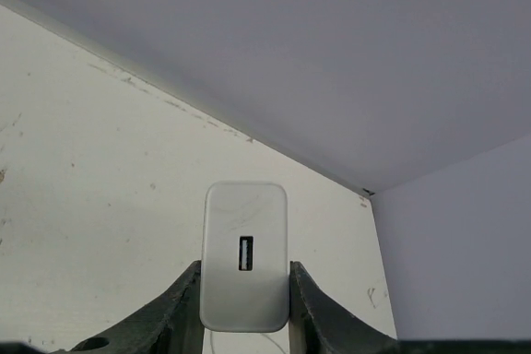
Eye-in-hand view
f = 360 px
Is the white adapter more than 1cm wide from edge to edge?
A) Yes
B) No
A) Yes

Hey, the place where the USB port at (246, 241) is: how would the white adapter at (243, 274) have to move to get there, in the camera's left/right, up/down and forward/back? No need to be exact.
Right 0cm, up 1cm, forward 0cm

